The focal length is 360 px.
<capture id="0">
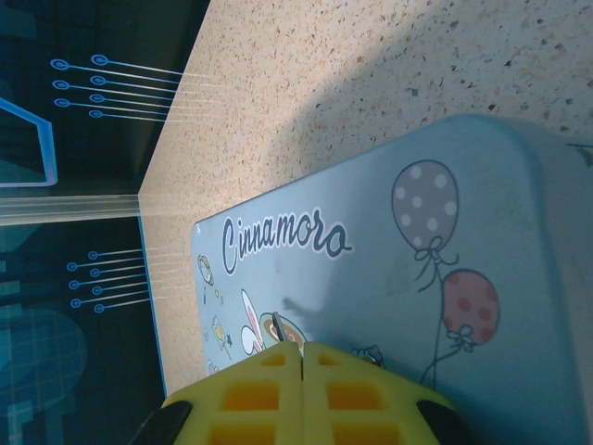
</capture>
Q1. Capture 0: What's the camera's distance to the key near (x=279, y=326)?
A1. Approx. 11.9 cm.

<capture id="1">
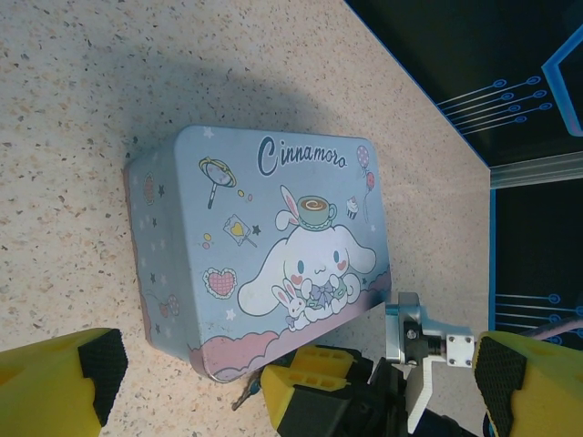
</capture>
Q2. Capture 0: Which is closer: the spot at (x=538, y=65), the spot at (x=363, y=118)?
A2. The spot at (x=538, y=65).

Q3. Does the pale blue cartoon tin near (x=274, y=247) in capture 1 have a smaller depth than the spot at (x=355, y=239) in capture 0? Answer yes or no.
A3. No.

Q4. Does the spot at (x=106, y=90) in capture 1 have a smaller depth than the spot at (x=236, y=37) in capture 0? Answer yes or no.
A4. Yes.

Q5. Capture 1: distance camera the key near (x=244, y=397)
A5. Approx. 26.5 cm.

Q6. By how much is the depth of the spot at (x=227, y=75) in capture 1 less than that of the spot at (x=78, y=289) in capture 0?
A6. 43.4 cm.

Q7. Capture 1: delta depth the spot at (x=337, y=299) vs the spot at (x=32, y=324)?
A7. Approx. 5.5 cm.

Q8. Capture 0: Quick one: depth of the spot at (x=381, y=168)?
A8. Approx. 7.8 cm.

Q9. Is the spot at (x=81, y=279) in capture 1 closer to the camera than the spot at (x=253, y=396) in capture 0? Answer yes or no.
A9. No.

